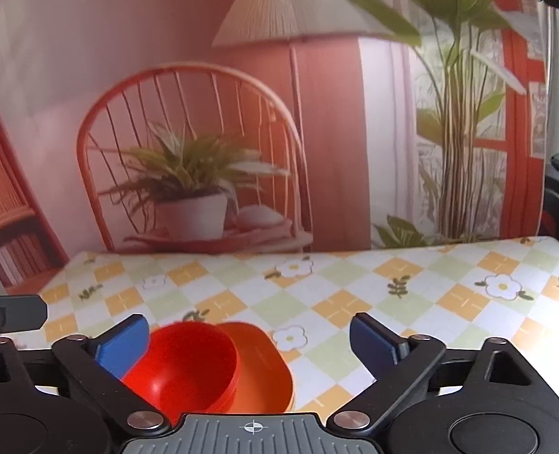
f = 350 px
How much distance lies between the spot at pixel 190,159 and the spot at pixel 218,8, point to point (meters)? 0.271 m.
For this photo, is the spot at pixel 218,8 or the spot at pixel 376,93 closer to the camera? The spot at pixel 218,8.
Can you tell how far the spot at pixel 140,255 is from the camera (meters)? 0.640 m.
Who's closer to the camera, the spot at pixel 241,0 or the spot at pixel 190,159? The spot at pixel 241,0.
how far between the spot at pixel 140,255 and the spot at pixel 376,93
Use meters. 0.526 m.
